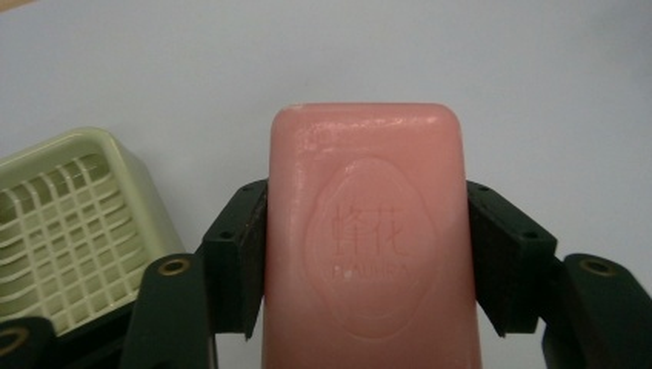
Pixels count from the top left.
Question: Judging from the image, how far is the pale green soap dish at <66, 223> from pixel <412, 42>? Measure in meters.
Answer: Straight line: 0.252 m.

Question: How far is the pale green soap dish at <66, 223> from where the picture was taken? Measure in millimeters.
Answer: 170 mm or so.

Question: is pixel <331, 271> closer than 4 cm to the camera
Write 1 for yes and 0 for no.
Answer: 0

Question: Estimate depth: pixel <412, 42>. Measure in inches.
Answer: Roughly 10.0 in.

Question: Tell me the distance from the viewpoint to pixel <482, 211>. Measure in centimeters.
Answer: Depth: 8.0 cm.

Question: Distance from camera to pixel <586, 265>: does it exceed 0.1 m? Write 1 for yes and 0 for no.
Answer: 0

